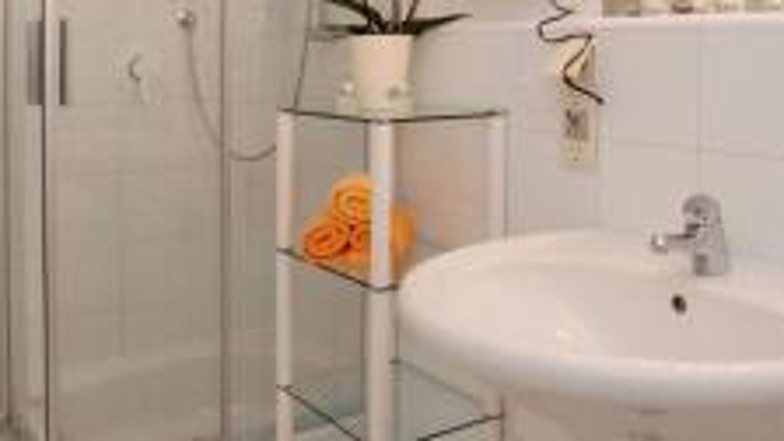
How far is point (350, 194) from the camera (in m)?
1.80
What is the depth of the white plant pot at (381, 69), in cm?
180.1
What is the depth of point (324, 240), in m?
1.82
